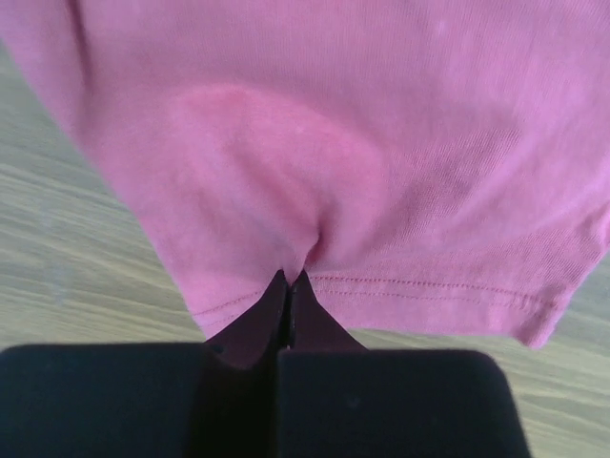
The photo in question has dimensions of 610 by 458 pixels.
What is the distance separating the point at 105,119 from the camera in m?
0.132

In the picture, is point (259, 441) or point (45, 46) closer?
point (259, 441)

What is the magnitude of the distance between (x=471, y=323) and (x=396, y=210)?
2.59 inches

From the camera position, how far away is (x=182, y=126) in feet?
0.429

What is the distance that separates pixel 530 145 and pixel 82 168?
16.2 cm

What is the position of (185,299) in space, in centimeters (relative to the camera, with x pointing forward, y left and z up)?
(16.5, 5.4, -2.9)

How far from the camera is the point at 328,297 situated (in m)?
0.160

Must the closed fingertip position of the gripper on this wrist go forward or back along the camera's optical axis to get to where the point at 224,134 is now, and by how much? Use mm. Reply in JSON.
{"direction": "back", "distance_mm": 20}

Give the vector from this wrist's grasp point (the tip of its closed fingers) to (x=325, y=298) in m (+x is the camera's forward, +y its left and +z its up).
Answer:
(0.011, -0.014, -0.009)

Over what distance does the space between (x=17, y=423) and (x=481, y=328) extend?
168 mm

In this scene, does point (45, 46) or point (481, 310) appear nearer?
point (45, 46)

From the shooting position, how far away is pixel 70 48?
0.397 feet

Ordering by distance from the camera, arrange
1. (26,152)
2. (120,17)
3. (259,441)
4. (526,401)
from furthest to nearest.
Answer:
1. (526,401)
2. (26,152)
3. (120,17)
4. (259,441)

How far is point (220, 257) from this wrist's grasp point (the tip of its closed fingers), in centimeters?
3.1

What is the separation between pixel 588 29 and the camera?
0.109m

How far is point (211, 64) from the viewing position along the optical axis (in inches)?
4.73

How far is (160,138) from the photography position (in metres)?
0.134

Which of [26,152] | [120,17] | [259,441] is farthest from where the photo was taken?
[26,152]

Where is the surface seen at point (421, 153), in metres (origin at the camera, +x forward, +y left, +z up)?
(0.129, -0.039, 0.028)

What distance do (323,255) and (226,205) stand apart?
0.042 meters

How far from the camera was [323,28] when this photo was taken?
0.113 meters

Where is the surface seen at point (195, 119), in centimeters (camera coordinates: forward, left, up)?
(12.9, 3.9, 3.9)

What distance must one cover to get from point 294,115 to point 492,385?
0.111 metres

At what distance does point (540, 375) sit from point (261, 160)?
0.167 m

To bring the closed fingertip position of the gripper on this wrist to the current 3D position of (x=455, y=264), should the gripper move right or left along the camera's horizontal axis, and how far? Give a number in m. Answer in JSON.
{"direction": "right", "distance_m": 0.066}

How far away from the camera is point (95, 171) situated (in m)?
0.142

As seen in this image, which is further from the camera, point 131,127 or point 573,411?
point 573,411
